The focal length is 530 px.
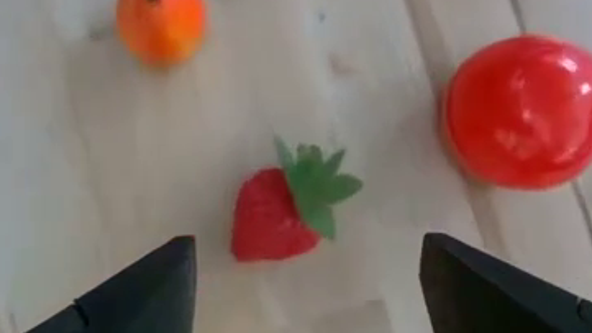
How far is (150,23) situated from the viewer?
0.563 ft

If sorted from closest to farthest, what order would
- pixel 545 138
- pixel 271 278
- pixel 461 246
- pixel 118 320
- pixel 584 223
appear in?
1. pixel 118 320
2. pixel 461 246
3. pixel 545 138
4. pixel 271 278
5. pixel 584 223

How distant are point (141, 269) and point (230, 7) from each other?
140mm

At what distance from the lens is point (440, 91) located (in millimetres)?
212

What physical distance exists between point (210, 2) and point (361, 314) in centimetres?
12.9

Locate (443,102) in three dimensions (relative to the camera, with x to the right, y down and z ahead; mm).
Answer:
(53, -23, 197)

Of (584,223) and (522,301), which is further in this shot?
(584,223)

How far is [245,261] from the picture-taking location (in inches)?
7.29

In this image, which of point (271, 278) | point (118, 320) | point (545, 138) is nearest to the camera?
point (118, 320)

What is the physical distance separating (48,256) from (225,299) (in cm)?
6.4

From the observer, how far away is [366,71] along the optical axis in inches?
8.22

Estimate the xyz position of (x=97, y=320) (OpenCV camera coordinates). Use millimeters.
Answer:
(-26, 20, 68)

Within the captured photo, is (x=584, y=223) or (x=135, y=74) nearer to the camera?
(x=135, y=74)

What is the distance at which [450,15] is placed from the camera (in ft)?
0.711

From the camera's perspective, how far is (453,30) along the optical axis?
216 mm

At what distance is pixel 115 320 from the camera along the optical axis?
68 millimetres

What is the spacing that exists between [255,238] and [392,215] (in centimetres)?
5.8

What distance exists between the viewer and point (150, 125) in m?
0.194

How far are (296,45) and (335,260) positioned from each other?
0.082m

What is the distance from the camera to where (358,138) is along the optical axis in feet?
0.674

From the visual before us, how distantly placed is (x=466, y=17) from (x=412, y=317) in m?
0.119

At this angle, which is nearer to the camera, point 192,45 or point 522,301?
point 522,301

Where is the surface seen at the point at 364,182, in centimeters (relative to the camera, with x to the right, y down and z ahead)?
(2.6, 0.6, 20.4)
